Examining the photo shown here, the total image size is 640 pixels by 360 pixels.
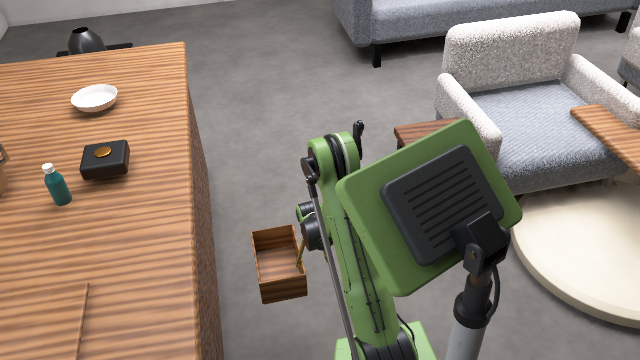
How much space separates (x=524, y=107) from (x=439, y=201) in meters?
2.58

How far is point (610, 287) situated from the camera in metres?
2.41

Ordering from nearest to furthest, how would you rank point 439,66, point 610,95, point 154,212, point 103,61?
1. point 154,212
2. point 103,61
3. point 610,95
4. point 439,66

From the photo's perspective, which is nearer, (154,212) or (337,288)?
(337,288)

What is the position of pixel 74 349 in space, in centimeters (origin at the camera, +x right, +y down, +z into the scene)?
(-64.9, 44.8, 134.3)

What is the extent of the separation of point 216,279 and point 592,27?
4.29 meters

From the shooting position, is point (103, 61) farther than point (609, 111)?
No

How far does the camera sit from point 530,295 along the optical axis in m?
2.51

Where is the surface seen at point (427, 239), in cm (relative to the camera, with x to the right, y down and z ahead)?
(14.9, 8.3, 70.6)

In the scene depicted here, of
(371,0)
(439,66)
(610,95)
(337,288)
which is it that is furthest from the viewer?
(439,66)

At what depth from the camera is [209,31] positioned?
506.2cm

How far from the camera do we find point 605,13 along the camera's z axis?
4587mm

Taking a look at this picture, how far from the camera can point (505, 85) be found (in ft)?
10.37

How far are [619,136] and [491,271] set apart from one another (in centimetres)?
242.7

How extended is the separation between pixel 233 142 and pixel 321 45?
1628 mm

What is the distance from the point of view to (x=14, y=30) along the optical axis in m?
5.26

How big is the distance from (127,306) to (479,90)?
2.47 meters

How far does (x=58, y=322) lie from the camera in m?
1.41

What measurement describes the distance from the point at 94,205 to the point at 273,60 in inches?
117.74

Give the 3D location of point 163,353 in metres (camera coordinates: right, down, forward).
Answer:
(-0.414, 0.459, 1.345)

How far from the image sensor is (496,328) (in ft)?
7.80

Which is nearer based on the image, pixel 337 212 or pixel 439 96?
pixel 337 212

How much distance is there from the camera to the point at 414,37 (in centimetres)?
428.1
